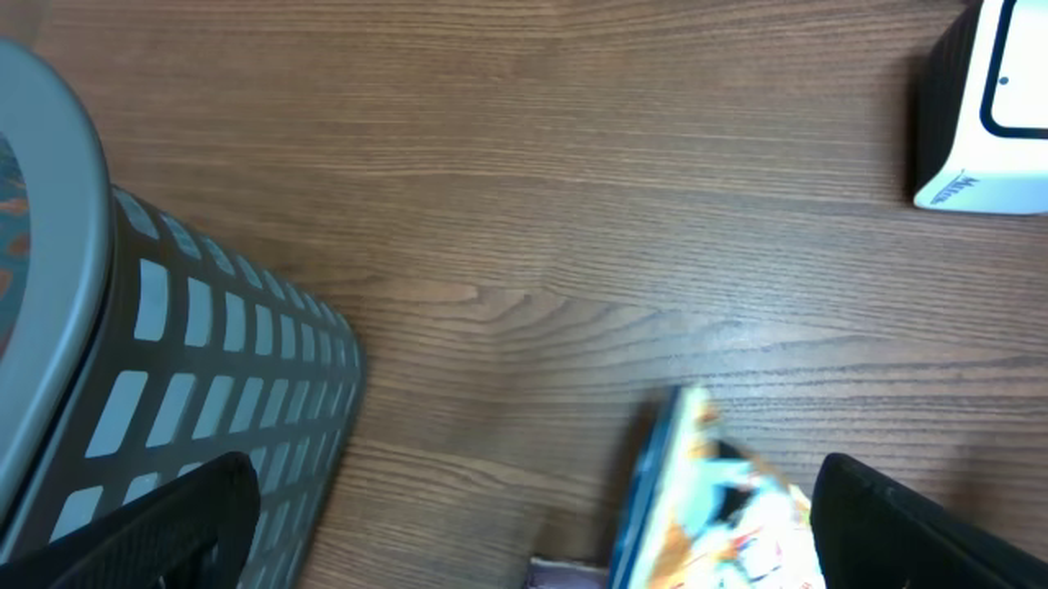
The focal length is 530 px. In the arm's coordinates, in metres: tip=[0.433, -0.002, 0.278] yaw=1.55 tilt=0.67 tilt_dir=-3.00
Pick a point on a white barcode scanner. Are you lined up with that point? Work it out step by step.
White barcode scanner: pixel (984, 89)
Spot straight below the gripper: (575, 427)
Gap right in the picture ≈ 0.236 m
Gap up in the picture ≈ 0.191 m
Picture right, in the arm's axes = (cos(yaw), sin(yaw)) = (cos(1.55), sin(1.55)) = (0.021, 1.000)
Picture up, in the arm's axes = (-sin(yaw), cos(yaw)) = (-1.000, 0.021)
Move = gap right · picture right + gap up · picture up = 0.236 · (0.021, 1.000) + 0.191 · (-1.000, 0.021) = (-0.186, 0.240) m
Target = tip + move = (0.433, -0.002) + (-0.186, 0.240) = (0.247, 0.238) m
Distance to move = √((-0.186)² + 0.240²) = 0.304 m
Lined up (within 0.02 m)? 0.304 ≥ 0.02, so no
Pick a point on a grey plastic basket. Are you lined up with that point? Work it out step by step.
Grey plastic basket: pixel (180, 362)
Spot straight below the gripper: (575, 427)
Gap right in the picture ≈ -0.130 m
Gap up in the picture ≈ 0.027 m
Picture right, in the arm's axes = (cos(yaw), sin(yaw)) = (cos(1.55), sin(1.55)) = (0.021, 1.000)
Picture up, in the arm's axes = (-sin(yaw), cos(yaw)) = (-1.000, 0.021)
Move = gap right · picture right + gap up · picture up = -0.130 · (0.021, 1.000) + 0.027 · (-1.000, 0.021) = (-0.030, -0.129) m
Target = tip + move = (0.433, -0.002) + (-0.030, -0.129) = (0.403, -0.131) m
Distance to move = √((-0.030)² + (-0.129)²) = 0.132 m
Lined up (within 0.02 m)? 0.132 ≥ 0.02, so no
